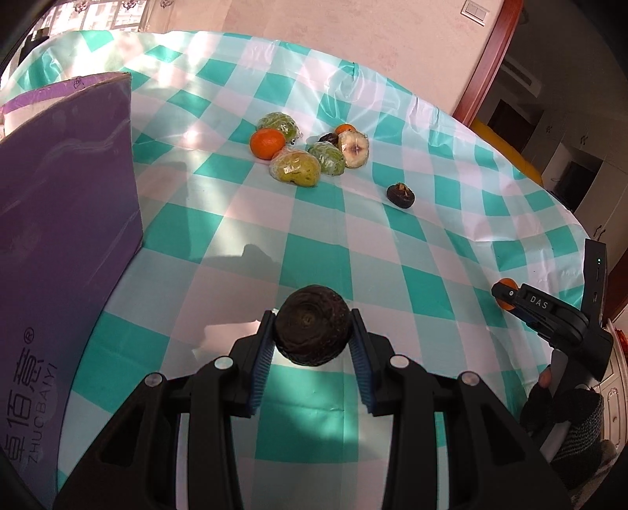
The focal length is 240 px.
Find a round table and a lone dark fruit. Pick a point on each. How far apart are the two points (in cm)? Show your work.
Round table: pixel (432, 243), depth ≈ 28.3 cm
Lone dark fruit: pixel (400, 195), depth ≈ 31.1 cm
Gap in the image plane ≈ 7.5 cm
Depth gap = 31.1 − 28.3 = 2.8 cm
Total distance = √(gap in the image plane² + depth gap²) = √(7.5² + 2.8²) = 8.0 cm
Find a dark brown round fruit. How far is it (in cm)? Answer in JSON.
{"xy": [312, 325], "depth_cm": 10.7}
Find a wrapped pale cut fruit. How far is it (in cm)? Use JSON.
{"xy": [354, 148], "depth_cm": 34.5}
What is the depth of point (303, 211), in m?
0.235
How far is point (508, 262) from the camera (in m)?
0.306
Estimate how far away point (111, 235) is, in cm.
10.2
